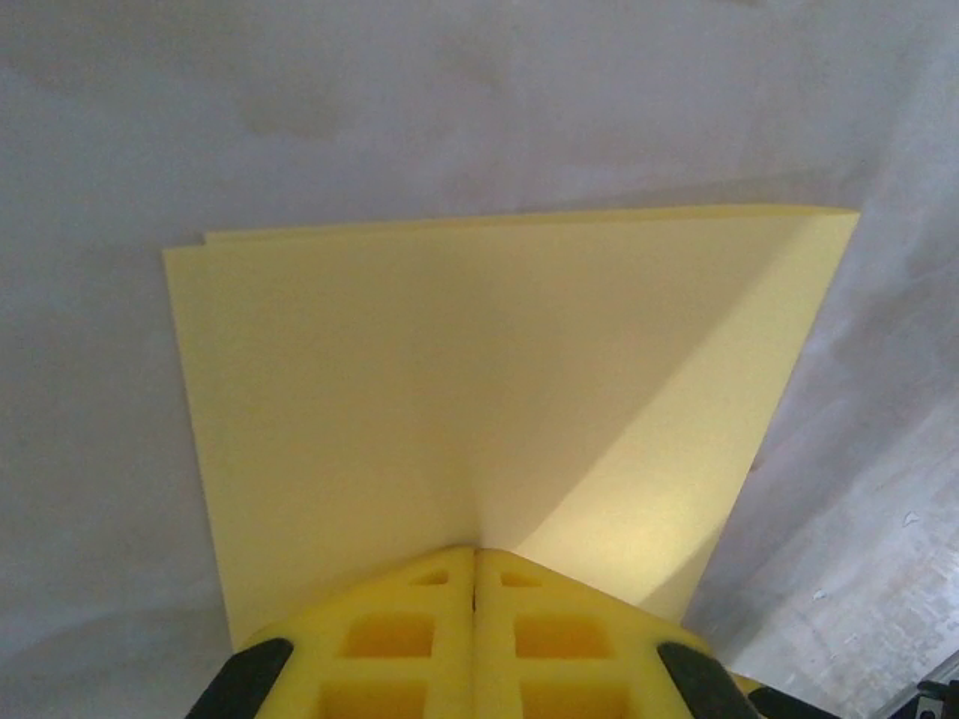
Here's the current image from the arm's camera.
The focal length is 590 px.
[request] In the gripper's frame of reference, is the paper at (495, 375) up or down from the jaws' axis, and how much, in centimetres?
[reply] 3.7 cm up in the tool frame.
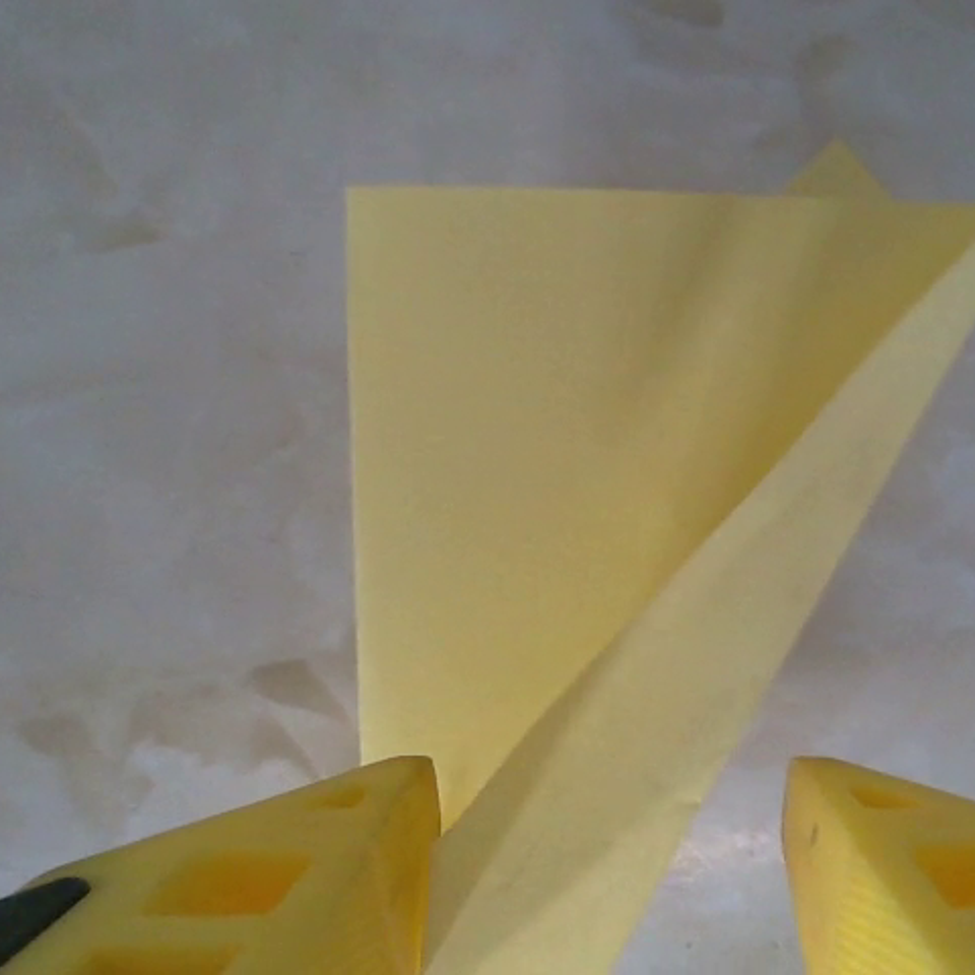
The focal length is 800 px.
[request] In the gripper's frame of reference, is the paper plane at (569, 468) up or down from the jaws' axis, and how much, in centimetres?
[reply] 2.4 cm up in the tool frame.
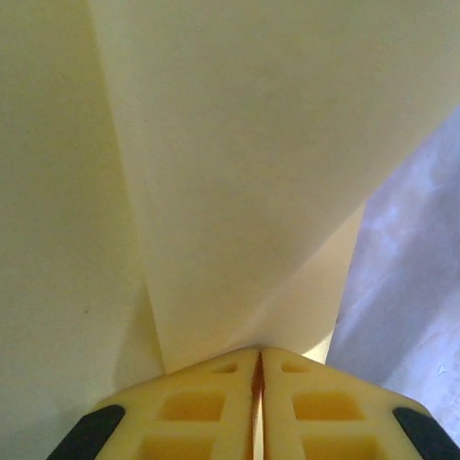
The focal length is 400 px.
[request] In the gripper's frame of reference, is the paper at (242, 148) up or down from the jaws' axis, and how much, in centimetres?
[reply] 5.4 cm up in the tool frame.
